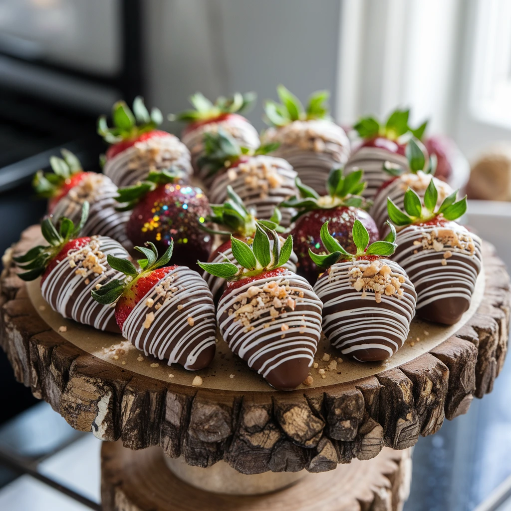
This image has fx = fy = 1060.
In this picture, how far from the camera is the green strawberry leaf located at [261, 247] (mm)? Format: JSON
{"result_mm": 413}

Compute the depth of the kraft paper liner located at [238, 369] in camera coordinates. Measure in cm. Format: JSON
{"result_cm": 42.2}

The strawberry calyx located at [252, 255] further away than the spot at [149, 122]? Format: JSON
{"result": false}

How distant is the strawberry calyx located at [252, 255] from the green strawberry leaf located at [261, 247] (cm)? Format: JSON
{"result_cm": 0.5}

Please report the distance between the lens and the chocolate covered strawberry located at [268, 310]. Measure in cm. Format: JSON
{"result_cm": 40.3}

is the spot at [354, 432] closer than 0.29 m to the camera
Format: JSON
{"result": false}

